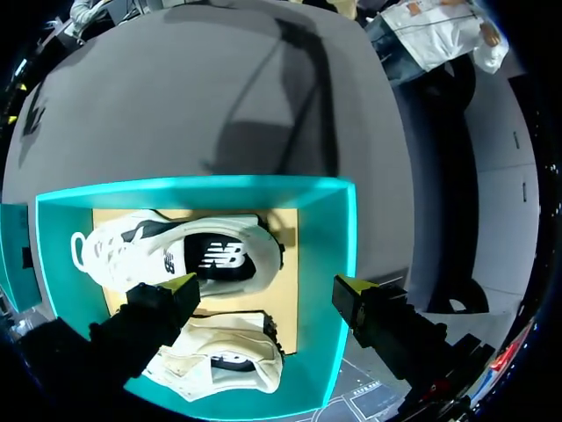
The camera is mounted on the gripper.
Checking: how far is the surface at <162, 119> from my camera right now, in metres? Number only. 0.240
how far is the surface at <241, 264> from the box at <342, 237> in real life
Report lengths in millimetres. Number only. 119
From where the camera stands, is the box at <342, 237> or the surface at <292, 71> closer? box at <342, 237>
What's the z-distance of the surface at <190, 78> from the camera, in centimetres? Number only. 24.7
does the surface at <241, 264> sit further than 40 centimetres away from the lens No
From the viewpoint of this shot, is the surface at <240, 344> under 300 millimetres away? Yes
